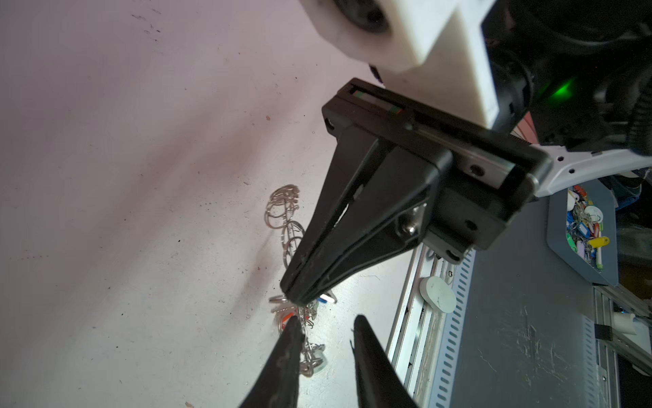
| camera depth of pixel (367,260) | 12.3 centimetres. |
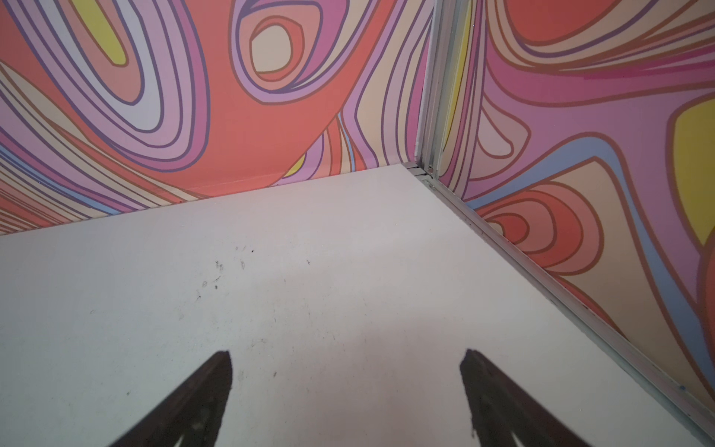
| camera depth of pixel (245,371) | 19.4 centimetres. |
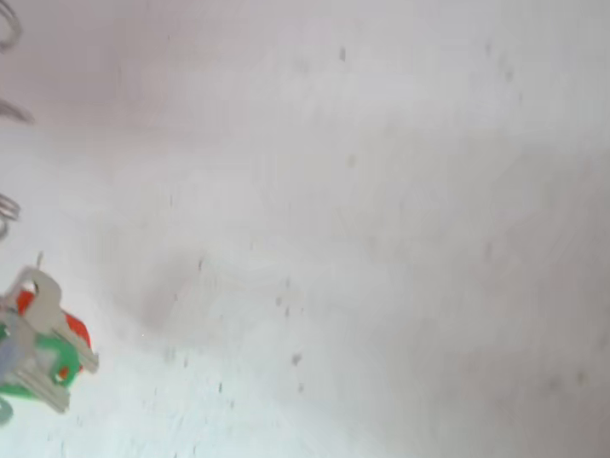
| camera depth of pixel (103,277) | 24.3 centimetres. |
